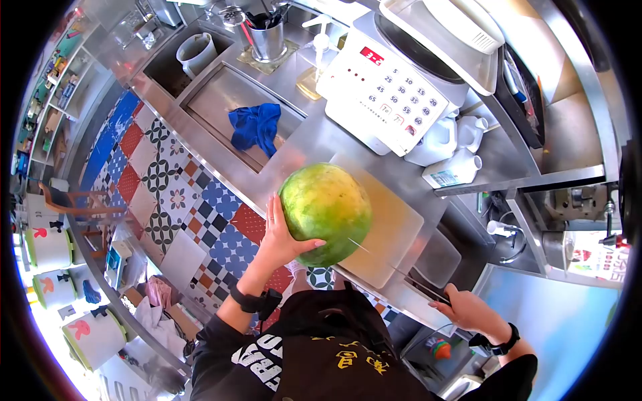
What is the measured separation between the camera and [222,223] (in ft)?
4.532

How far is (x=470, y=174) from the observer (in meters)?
0.473

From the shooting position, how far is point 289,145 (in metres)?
0.650

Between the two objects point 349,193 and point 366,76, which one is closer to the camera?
point 366,76

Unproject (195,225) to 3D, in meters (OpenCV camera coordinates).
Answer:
(-0.985, 0.250, 1.348)

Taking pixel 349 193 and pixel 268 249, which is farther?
pixel 349 193

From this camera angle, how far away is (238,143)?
634mm

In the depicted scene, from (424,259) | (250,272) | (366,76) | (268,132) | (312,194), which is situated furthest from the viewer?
(424,259)

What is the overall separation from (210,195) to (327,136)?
1.074m

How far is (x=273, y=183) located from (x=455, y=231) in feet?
2.967

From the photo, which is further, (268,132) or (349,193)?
(268,132)

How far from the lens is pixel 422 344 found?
127.5 centimetres

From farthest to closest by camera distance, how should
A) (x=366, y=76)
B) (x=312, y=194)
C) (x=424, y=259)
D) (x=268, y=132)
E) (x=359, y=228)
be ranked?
1. (x=424, y=259)
2. (x=268, y=132)
3. (x=359, y=228)
4. (x=312, y=194)
5. (x=366, y=76)

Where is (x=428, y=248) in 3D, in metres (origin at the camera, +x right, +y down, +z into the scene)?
(0.497, 0.263, 0.859)

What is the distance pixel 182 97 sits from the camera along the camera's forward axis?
598mm

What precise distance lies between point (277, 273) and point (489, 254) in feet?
4.520

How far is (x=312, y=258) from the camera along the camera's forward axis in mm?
399

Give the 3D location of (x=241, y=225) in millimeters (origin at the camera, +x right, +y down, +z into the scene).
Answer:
(-583, 232, 1369)

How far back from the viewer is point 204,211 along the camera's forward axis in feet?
4.480

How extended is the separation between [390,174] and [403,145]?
1.571ft

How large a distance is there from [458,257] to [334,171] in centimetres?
89.4

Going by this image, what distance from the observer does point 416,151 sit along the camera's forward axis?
0.588 metres

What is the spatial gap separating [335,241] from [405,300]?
474 mm
